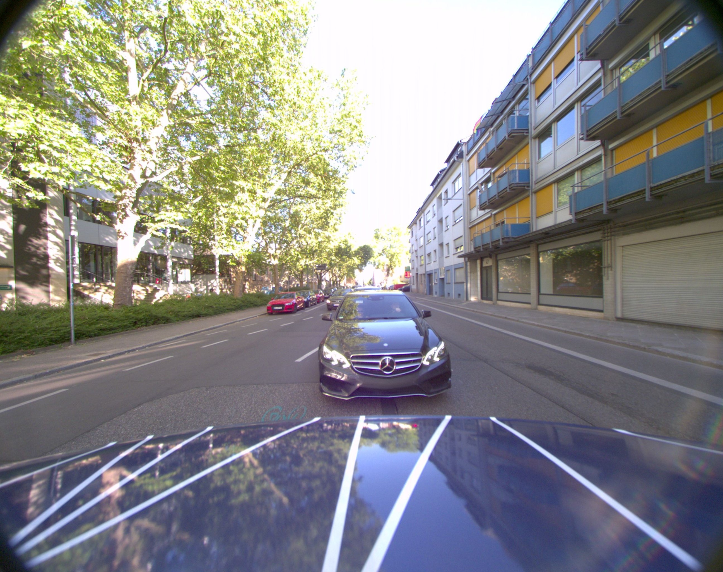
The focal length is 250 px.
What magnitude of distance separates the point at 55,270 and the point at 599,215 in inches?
969

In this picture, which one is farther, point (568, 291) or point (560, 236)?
point (568, 291)

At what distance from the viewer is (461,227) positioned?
885 inches

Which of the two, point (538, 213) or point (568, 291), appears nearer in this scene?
point (538, 213)

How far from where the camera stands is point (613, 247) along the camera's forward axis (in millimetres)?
8850

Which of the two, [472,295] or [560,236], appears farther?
[472,295]

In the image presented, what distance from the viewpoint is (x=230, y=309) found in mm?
16336

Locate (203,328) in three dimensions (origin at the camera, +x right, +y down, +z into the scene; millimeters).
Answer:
(-7105, 1758, 11297)

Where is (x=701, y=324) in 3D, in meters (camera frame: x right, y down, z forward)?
(8.84, 0.93, 6.62)

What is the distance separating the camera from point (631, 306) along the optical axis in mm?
8382

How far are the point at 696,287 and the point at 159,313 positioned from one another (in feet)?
60.0

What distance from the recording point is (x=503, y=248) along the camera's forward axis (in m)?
14.8

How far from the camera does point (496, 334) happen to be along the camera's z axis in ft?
28.1

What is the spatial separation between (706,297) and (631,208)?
2.84 m

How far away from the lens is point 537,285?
1288 cm

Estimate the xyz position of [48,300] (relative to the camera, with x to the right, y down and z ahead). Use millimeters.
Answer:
(-16558, 603, 13361)

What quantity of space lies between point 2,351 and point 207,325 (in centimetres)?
621

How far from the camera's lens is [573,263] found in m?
16.7

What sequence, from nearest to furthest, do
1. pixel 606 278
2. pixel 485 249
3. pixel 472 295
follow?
pixel 606 278
pixel 485 249
pixel 472 295

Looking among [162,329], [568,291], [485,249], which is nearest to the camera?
[162,329]

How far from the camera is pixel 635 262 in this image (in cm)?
825

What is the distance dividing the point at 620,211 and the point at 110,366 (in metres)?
14.3

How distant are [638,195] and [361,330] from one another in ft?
27.4
